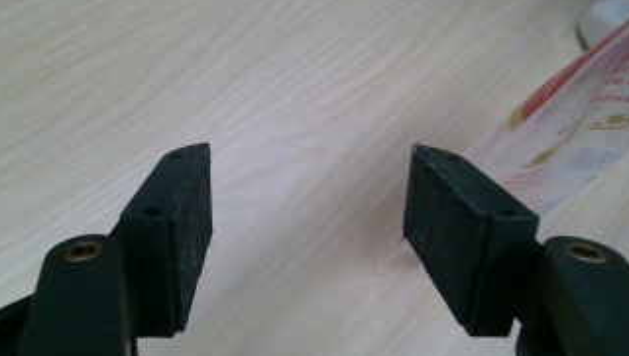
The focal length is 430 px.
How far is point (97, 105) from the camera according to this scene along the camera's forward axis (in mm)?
271

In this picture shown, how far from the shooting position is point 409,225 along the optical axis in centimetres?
11.8

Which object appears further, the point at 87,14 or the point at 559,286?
the point at 87,14

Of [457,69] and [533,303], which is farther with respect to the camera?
[457,69]

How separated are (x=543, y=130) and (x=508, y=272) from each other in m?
0.069

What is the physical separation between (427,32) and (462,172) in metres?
0.276

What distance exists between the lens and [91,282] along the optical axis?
0.209ft

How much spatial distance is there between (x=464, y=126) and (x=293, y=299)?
0.169 metres

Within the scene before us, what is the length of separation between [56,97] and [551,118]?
281 mm

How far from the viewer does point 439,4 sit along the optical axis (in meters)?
0.361

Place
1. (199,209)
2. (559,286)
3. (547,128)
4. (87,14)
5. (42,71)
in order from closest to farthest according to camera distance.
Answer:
(559,286) → (199,209) → (547,128) → (42,71) → (87,14)

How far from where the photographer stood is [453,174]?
0.096m

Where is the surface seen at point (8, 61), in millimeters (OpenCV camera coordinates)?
(-211, -80, 278)

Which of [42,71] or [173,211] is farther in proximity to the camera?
[42,71]

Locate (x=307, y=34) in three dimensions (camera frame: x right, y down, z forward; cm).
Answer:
(-0.6, -10.9, 32.6)

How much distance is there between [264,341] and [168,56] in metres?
0.205

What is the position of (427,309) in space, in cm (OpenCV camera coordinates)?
(6.1, 7.2, 23.7)

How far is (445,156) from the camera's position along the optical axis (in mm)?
106

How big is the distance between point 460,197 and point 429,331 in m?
0.168

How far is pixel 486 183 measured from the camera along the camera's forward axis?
0.305 feet

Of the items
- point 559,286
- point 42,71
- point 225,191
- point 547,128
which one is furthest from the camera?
point 42,71

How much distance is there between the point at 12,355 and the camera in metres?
0.062

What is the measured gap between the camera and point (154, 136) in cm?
26.6
